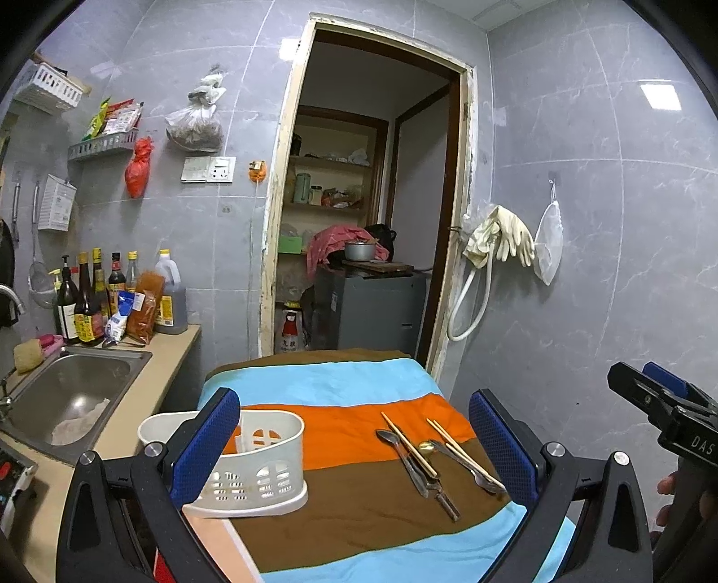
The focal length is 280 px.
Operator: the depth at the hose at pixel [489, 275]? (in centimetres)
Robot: Measured from the camera, the hose at pixel [489, 275] is 91.1 cm away.
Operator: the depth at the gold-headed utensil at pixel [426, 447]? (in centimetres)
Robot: Measured from the camera, the gold-headed utensil at pixel [426, 447] is 40.7 cm away.
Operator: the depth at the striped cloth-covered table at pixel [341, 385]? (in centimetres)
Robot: Measured from the camera, the striped cloth-covered table at pixel [341, 385] is 57.7 cm away.
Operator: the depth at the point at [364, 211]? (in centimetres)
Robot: Measured from the camera, the point at [364, 211] is 215.6 cm away.
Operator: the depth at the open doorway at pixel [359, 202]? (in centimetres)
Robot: Measured from the camera, the open doorway at pixel [359, 202] is 215.0 cm away.
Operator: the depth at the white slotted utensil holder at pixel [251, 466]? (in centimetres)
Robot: Measured from the camera, the white slotted utensil holder at pixel [251, 466] is 23.1 cm away.
